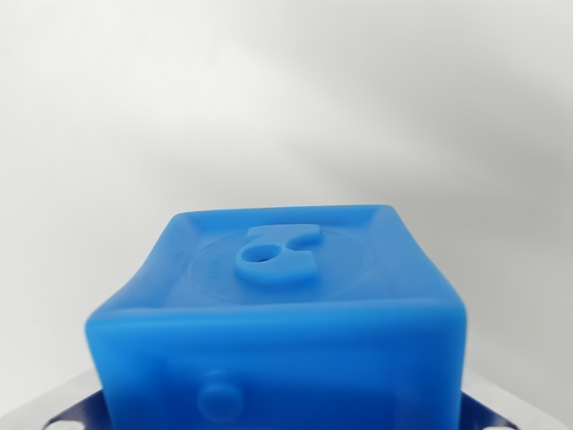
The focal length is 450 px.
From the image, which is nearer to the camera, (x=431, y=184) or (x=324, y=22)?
(x=324, y=22)

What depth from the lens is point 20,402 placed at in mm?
262

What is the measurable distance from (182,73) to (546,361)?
246 millimetres

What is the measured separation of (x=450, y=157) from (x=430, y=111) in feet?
0.081

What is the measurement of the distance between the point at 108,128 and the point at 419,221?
0.523ft

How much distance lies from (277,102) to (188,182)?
59 millimetres

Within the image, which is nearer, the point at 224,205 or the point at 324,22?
the point at 324,22

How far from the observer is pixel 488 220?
231 mm

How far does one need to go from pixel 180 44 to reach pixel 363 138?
9.5cm

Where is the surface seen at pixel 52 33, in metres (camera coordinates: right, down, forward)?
(-0.109, -0.083, 0.206)

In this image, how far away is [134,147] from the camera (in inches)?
8.69

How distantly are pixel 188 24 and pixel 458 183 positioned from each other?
148 millimetres

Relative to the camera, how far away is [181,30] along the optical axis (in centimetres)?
20.6

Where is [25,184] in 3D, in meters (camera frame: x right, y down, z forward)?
(-0.133, -0.016, 0.226)

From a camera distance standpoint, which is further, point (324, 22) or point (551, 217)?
point (551, 217)

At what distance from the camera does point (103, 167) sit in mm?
224

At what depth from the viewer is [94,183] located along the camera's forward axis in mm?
226

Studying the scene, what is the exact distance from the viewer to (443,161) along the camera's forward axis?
0.729 ft

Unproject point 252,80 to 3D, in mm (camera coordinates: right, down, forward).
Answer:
(-19, -64, 212)

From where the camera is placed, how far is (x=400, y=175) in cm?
22.4

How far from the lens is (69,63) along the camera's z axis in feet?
0.688
